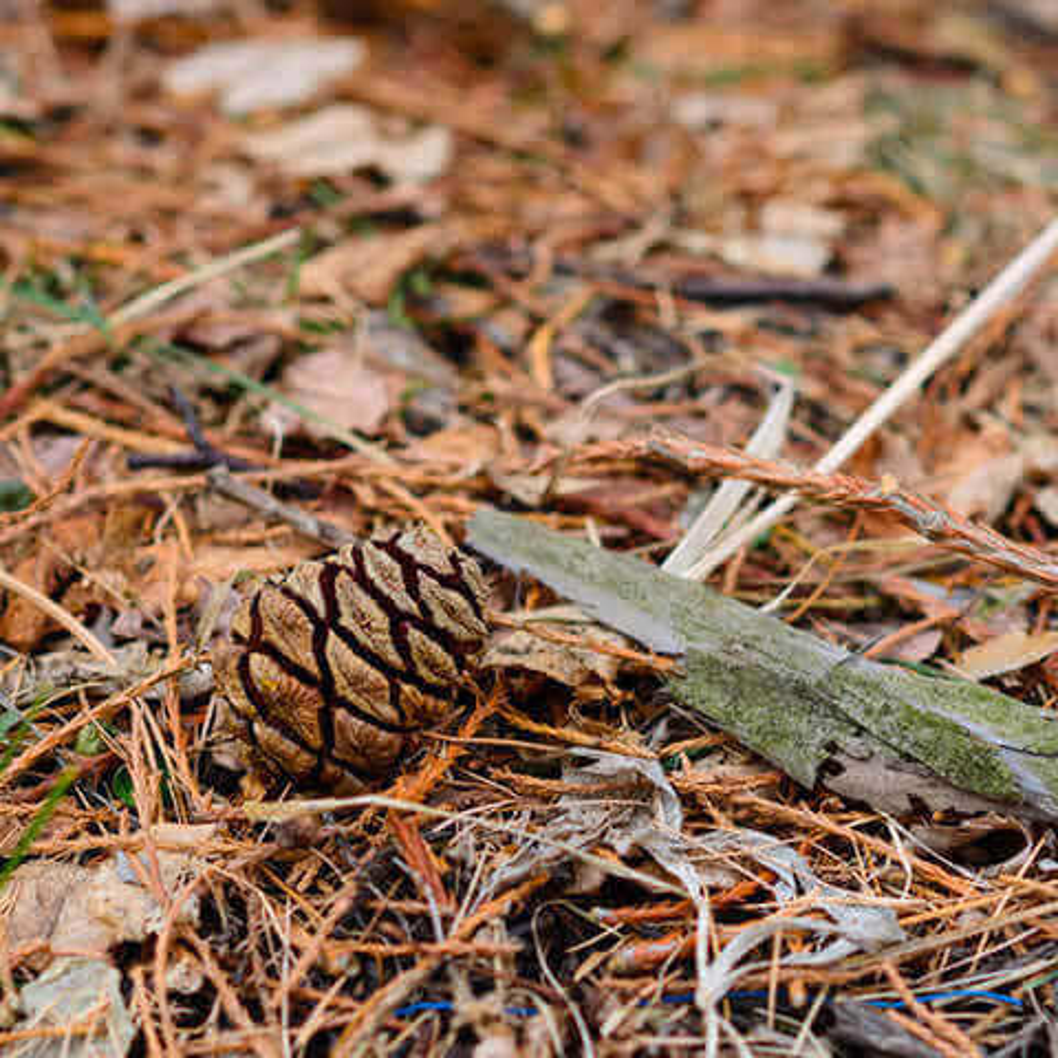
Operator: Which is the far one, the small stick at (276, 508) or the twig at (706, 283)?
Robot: That's the twig.
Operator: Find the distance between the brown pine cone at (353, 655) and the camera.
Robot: 0.263 m or so.
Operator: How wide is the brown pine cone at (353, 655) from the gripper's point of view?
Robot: I'd estimate 0.037 m.
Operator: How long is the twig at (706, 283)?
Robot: Probably 0.115 m.
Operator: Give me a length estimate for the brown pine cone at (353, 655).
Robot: My estimate is 0.052 m.
